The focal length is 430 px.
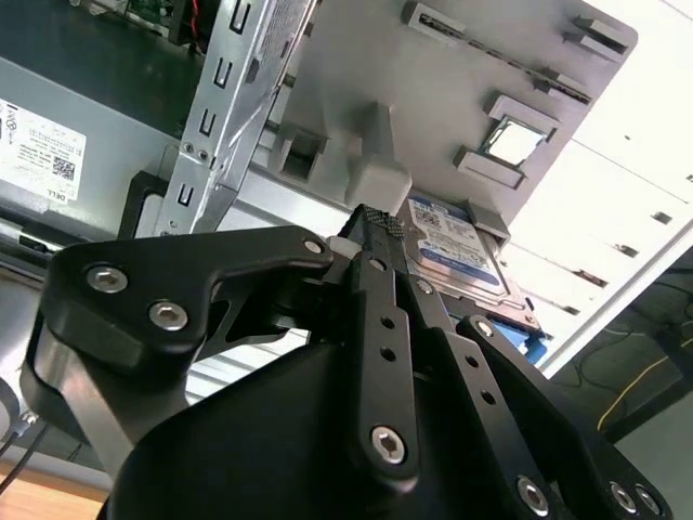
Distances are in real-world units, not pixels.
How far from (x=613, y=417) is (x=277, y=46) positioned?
6.616ft

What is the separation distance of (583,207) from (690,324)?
1.42m

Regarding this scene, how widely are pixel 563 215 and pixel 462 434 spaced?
0.36 meters

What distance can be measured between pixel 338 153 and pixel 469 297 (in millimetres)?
172

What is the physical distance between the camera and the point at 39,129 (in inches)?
7.89

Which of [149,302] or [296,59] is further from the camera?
[296,59]

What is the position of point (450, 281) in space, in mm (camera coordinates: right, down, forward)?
(64, 14, 257)

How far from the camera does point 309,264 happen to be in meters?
0.11

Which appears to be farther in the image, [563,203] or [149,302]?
[563,203]

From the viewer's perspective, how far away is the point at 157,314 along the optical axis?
71 mm

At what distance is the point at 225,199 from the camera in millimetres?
356

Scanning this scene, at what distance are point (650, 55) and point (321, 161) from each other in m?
0.26

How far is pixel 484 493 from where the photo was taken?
0.07m

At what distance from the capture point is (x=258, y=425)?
0.07 meters

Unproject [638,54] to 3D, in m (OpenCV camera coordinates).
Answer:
(0.217, -0.150, 0.314)

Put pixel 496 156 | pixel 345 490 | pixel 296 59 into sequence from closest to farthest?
pixel 345 490 < pixel 296 59 < pixel 496 156

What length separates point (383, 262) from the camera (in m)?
0.13

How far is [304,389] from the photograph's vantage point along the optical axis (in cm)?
7.6

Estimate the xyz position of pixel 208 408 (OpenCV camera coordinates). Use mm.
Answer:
(-20, 23, 64)

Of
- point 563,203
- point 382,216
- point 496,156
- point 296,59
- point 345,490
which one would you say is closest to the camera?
point 345,490

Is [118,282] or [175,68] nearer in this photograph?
[118,282]

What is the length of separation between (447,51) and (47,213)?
0.28 metres

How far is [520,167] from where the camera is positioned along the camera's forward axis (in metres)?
0.35
